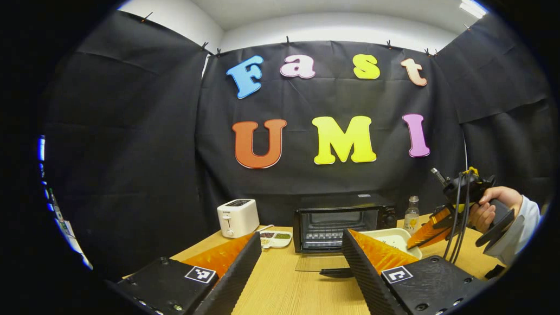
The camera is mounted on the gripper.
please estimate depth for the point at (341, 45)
0.905 meters
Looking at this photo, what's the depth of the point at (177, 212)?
0.748 meters
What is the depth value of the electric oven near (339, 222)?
0.627 meters
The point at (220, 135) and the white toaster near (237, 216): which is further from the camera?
the point at (220, 135)
